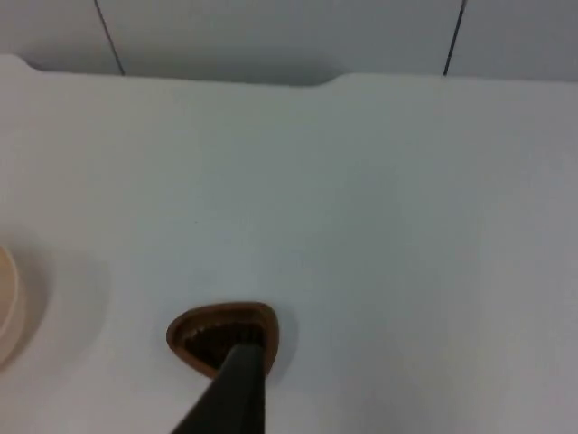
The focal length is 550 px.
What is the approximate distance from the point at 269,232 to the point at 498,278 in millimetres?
221

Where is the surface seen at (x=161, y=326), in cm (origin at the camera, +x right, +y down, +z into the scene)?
(-11.5, 8.5, 49.9)

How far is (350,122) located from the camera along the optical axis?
0.633 meters

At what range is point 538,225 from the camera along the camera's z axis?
55.1cm

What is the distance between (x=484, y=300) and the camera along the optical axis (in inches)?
19.92

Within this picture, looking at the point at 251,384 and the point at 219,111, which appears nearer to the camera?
the point at 251,384

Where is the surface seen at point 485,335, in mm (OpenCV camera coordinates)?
(173, 91, 487)

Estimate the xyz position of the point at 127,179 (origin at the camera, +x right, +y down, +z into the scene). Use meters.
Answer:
(-0.172, -0.057, 0.593)

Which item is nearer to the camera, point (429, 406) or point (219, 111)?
point (429, 406)

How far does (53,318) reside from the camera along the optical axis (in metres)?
0.505

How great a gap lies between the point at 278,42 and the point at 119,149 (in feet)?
0.722

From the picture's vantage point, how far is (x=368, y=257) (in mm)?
532

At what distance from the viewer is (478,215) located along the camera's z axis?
1.829 feet

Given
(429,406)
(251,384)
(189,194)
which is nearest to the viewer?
(251,384)

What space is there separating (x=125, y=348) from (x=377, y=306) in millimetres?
229

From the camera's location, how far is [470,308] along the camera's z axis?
0.501 metres

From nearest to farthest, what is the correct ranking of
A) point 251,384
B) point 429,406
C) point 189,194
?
point 251,384 < point 429,406 < point 189,194

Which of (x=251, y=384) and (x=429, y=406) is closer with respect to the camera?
(x=251, y=384)

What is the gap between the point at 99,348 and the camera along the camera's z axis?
48.8cm

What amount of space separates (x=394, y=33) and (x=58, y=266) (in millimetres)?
437

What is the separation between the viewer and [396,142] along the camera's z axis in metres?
0.614

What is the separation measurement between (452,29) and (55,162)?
46.1 centimetres

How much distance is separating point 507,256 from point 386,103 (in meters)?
0.230
